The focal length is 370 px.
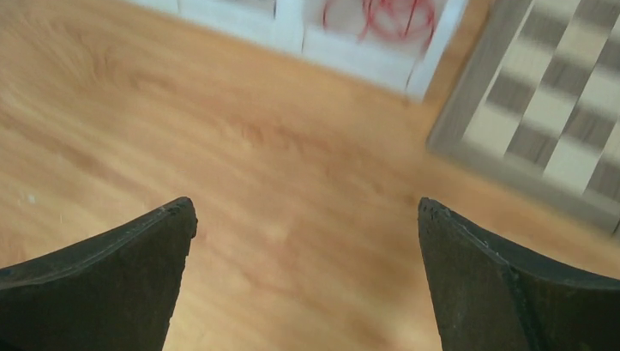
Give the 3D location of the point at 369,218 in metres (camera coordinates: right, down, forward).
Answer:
(0.049, 0.035, 0.306)

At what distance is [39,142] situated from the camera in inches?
14.31

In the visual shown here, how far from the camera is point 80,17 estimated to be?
38.0 centimetres

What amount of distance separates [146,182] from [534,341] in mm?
334

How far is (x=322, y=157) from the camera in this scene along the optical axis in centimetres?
32.0

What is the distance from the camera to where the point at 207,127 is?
34.0 cm

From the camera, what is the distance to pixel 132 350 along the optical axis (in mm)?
102

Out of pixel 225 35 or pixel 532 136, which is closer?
pixel 532 136

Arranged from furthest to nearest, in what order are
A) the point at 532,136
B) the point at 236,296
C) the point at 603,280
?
the point at 236,296 → the point at 532,136 → the point at 603,280

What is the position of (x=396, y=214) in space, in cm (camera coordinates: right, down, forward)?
(7.2, 3.2, 30.3)

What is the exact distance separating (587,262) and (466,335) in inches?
9.75

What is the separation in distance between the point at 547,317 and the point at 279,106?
29.1cm

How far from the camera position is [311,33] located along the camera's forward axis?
0.287 metres

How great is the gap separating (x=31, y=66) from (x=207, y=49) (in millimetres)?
192

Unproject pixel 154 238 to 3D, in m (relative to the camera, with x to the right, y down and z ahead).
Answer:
(-0.047, 0.019, 0.113)

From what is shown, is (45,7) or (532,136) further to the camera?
(45,7)

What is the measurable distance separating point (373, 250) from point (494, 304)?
0.222m

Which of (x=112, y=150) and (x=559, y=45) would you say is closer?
(x=559, y=45)

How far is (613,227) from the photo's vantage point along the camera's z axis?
0.255 m

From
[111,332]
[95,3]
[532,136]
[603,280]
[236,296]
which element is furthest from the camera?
[95,3]

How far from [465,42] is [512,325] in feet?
0.971

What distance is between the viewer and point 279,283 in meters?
0.309

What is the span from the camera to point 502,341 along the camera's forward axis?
0.079m
